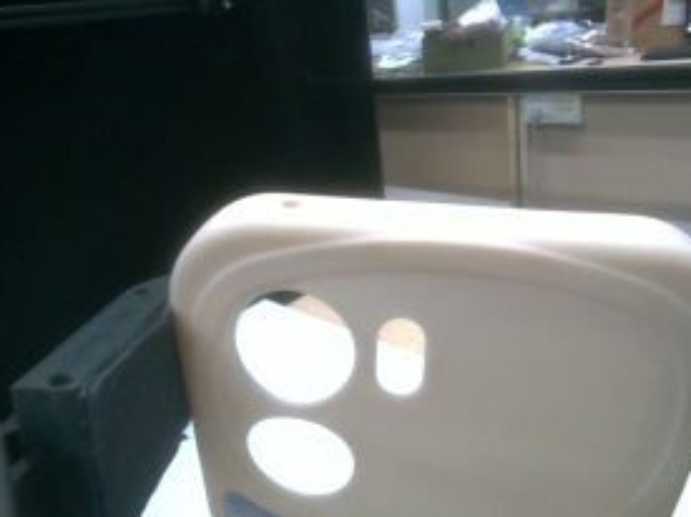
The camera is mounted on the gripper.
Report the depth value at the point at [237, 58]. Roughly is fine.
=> 57 inches.
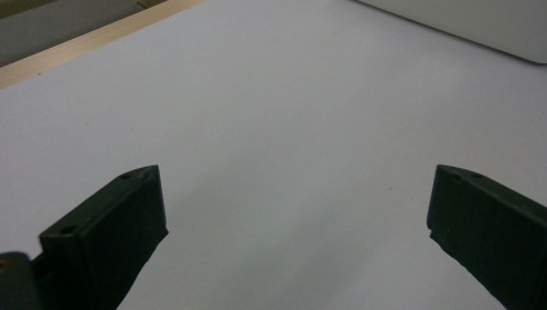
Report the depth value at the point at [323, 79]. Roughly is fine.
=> 11 inches.
